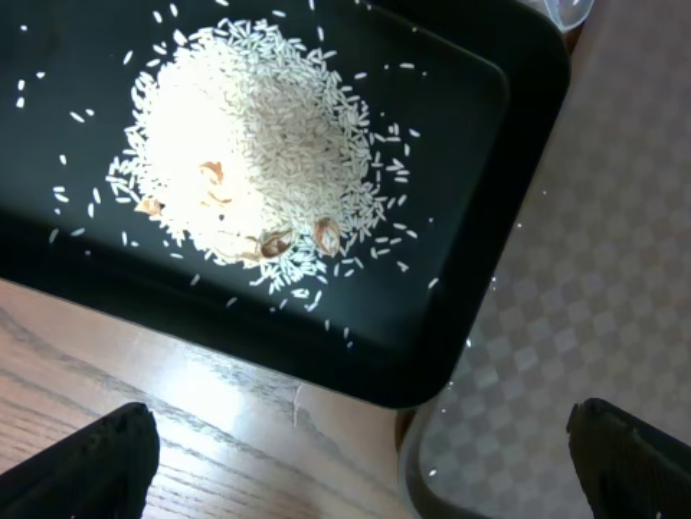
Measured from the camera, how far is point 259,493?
9.99 inches

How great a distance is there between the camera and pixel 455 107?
23.9cm

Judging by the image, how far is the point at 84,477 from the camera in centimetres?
7.5

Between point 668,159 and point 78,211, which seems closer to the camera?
point 78,211

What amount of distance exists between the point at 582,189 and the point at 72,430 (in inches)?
11.62

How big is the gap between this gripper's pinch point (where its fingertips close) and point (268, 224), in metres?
0.150

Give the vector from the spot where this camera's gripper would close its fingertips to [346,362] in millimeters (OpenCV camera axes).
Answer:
(-2, 19, 147)

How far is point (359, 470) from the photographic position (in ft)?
0.844

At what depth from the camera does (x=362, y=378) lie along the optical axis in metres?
0.229

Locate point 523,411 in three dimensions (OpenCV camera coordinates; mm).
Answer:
(101, 86, 260)

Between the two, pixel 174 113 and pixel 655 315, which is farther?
pixel 655 315

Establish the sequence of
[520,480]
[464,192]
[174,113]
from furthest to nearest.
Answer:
[520,480] > [464,192] > [174,113]

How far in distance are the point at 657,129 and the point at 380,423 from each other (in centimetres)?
22.3

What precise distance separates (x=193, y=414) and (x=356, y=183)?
0.146m

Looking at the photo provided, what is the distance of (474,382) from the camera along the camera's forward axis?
0.837 ft

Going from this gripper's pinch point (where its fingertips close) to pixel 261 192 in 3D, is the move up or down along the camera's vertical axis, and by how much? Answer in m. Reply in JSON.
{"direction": "up", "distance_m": 0.066}

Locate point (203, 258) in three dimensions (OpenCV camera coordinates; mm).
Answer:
(-70, 0, 233)

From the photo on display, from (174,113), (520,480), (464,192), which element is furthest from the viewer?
(520,480)

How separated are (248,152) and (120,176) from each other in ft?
0.202

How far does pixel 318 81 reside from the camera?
23.0cm

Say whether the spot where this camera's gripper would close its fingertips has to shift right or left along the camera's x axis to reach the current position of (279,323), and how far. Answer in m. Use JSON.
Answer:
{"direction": "left", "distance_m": 0.035}

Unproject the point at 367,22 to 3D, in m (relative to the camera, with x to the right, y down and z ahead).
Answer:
(0.011, -0.117, 0.230)

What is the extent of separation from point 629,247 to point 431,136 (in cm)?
13.0

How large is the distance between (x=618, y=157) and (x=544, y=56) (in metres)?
0.078

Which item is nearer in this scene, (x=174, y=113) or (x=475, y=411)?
(x=174, y=113)

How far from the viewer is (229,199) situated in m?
0.228

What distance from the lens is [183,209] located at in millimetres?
228
